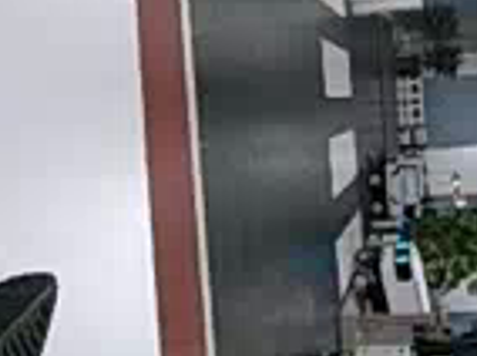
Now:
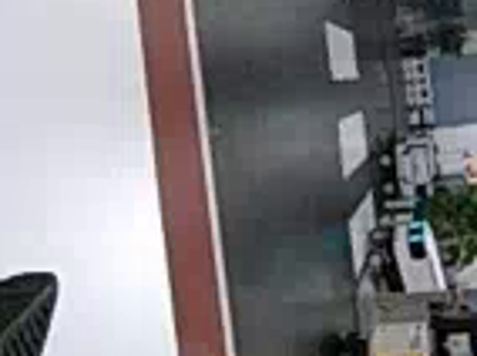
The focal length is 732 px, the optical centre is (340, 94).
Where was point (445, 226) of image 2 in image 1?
[431, 248]
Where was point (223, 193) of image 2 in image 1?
[211, 208]
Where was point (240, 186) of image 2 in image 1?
[228, 201]
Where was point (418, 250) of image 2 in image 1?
[404, 271]
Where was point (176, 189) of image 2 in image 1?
[165, 203]
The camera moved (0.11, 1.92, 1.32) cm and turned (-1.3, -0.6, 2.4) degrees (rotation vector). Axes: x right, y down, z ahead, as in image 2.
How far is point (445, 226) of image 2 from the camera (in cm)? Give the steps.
In image 1: (431, 248)
Lens distortion: small
With the camera's turn undone = (431, 248) rotated by (1.3, 0.6, -2.4) degrees = (444, 227)
Disparity in x = 444 − 445 = -1 px, too small to triangulate
Depth ≈ 912.7 cm
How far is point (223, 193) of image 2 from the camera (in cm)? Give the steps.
In image 1: (211, 208)
Lens distortion: small
With the camera's turn undone = (211, 208) rotated by (1.3, 0.6, -2.4) degrees = (224, 196)
Disparity in y = 196 − 193 = 3 px, too small to triangulate
Depth ≈ 346.8 cm
